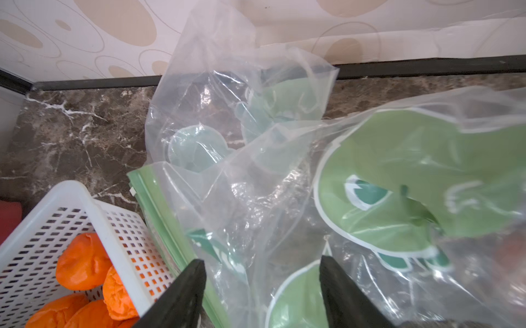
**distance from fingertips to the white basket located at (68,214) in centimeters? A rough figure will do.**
The Euclidean distance from the gripper fingertips to the white basket located at (68,214) is 30cm.

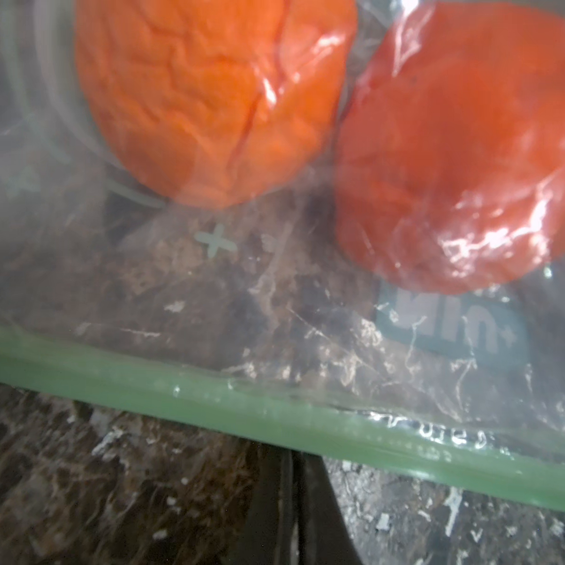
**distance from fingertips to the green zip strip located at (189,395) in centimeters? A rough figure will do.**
The Euclidean distance from the gripper fingertips to the green zip strip located at (189,395) is 4cm.

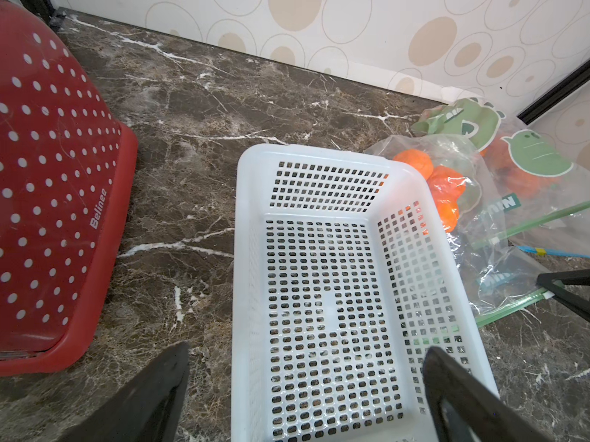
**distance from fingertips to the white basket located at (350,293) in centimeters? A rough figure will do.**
The Euclidean distance from the gripper fingertips to the white basket located at (350,293) is 28cm.

